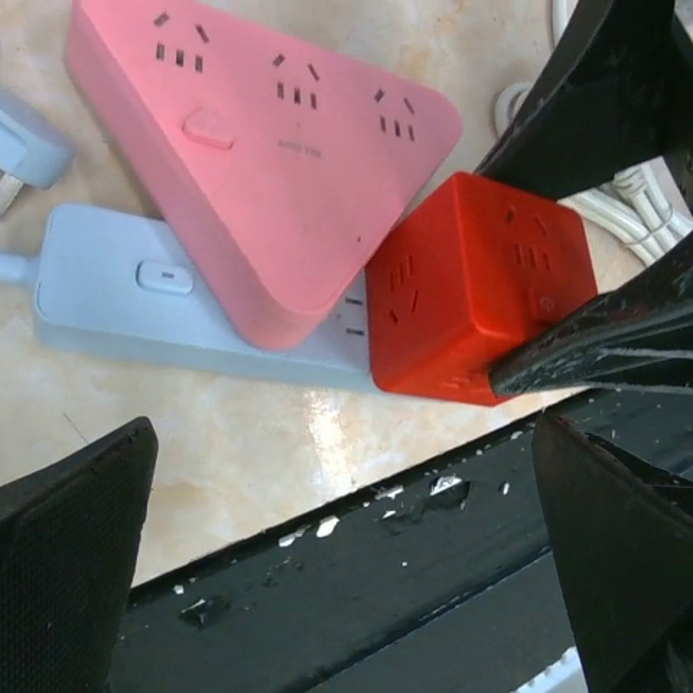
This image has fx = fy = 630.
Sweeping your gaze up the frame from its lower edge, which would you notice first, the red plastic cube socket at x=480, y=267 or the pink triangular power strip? The red plastic cube socket.
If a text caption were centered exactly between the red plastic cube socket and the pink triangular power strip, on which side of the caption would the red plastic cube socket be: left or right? Right.
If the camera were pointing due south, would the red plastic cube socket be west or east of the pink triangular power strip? West.
